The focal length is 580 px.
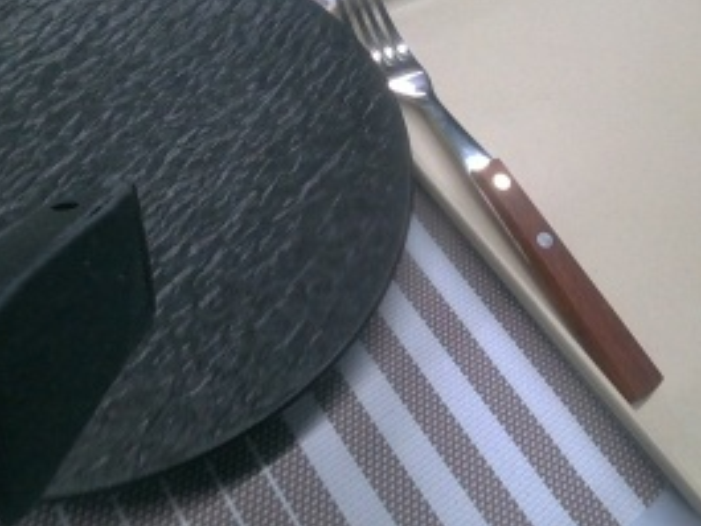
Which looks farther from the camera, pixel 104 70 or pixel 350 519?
pixel 104 70

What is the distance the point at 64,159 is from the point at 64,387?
157 millimetres

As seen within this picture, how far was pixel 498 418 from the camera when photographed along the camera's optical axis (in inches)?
7.29

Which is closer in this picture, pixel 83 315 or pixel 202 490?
pixel 83 315

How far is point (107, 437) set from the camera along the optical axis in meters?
0.158

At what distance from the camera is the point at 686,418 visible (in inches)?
7.30

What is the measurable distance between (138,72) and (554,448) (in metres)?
0.201

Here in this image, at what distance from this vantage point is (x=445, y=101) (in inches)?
9.53

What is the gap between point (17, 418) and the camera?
6.4cm

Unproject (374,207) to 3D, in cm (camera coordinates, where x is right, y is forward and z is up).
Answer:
(0.8, 19.4, 1.9)

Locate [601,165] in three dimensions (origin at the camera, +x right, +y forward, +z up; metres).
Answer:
(0.105, 0.232, 0.041)

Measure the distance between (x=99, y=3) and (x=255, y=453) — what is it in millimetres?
181

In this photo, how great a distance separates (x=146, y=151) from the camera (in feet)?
0.687

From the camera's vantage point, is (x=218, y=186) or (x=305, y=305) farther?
(x=218, y=186)

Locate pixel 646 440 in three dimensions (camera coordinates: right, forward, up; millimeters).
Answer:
(93, 172, -56)

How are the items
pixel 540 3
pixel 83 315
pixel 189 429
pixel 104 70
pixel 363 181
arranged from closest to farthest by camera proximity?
1. pixel 83 315
2. pixel 189 429
3. pixel 363 181
4. pixel 104 70
5. pixel 540 3

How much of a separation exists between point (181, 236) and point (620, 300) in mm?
156

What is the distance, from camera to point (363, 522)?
0.169 m

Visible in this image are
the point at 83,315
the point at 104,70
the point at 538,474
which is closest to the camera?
the point at 83,315

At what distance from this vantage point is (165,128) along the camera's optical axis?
0.703 feet

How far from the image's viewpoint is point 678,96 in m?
0.254

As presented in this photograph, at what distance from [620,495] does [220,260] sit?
14.9 cm

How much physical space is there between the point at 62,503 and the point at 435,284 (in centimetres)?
13.1
